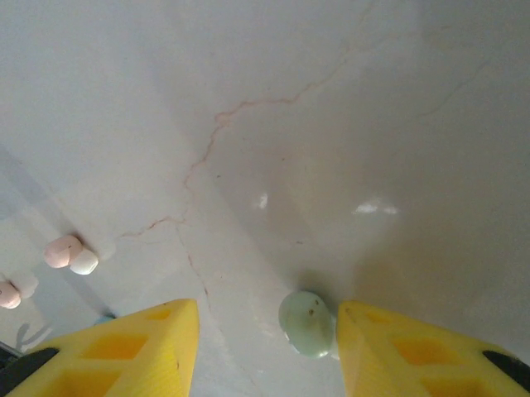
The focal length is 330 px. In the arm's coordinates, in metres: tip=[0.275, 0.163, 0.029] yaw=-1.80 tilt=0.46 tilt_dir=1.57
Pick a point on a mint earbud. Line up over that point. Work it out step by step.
Mint earbud: at (308, 323)
Going straight down, the gripper lands at: (286, 283)
Offset right in the picture ≈ 0.011 m
Offset up in the picture ≈ -0.005 m
Picture right, in the arm's axes = (cos(yaw), sin(yaw)) = (cos(-1.80), sin(-1.80)) = (-0.227, -0.974)
Picture up, in the arm's axes = (-sin(yaw), cos(yaw)) = (0.974, -0.227)
Move = offset right × picture right + offset up × picture up = 0.011 × (-0.227, -0.974) + (-0.005) × (0.974, -0.227) = (-0.007, -0.010) m
New position = tip + move = (0.275, 0.163) + (-0.007, -0.010) = (0.268, 0.153) m
Distance to move = √((-0.007)² + (-0.010)²) = 0.012 m
Lined up to begin with (within 0.02 m)? 0.012 < 0.02, so yes
